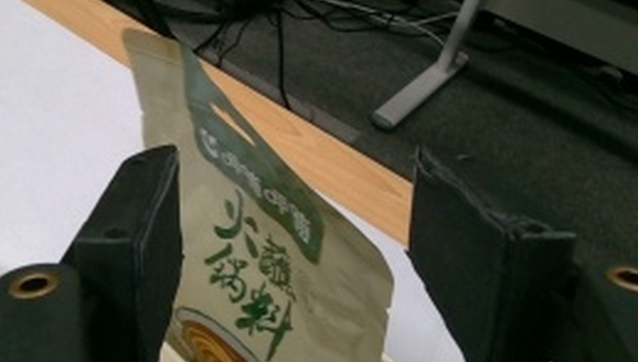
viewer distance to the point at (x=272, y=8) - 1.802 meters
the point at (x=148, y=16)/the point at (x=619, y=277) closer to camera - the point at (x=619, y=277)
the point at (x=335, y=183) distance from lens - 0.417 meters
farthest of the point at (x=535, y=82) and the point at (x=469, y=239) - the point at (x=535, y=82)
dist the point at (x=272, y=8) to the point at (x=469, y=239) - 1.829 meters
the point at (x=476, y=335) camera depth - 0.084 meters
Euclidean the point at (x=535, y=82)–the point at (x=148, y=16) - 1.270 meters
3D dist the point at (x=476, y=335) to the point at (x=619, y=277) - 0.021 meters
